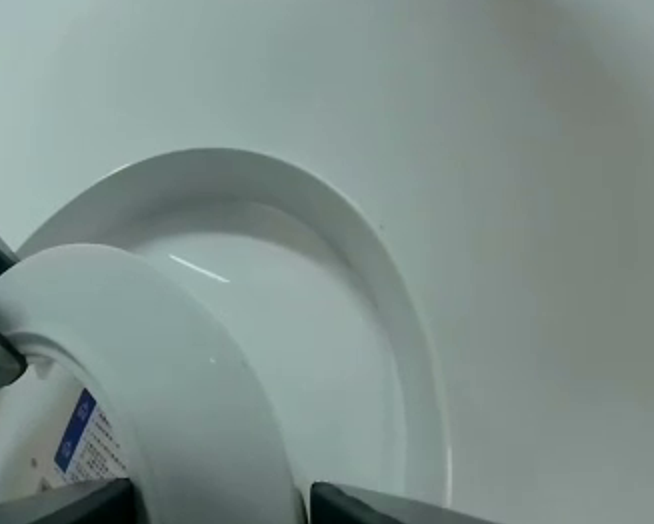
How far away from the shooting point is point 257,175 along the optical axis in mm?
176

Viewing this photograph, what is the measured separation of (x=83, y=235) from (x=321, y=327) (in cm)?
18.4

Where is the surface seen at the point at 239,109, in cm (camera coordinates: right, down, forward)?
(-6.7, -13.3, 25.0)

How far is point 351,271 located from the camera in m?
0.174

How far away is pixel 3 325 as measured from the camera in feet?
0.261

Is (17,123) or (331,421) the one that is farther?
(17,123)

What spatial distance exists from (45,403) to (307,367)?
0.227m

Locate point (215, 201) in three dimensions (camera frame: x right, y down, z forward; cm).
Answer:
(-7.1, -4.3, 19.4)

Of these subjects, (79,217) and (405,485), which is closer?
(405,485)

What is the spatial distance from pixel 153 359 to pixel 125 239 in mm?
156

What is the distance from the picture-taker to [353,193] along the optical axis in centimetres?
21.8

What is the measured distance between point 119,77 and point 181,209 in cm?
24.9

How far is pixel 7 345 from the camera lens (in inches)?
3.12

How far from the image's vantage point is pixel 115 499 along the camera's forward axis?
0.049 m

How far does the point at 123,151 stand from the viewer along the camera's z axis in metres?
0.261

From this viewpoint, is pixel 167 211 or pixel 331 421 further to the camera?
pixel 167 211

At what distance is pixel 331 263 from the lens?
0.181 metres
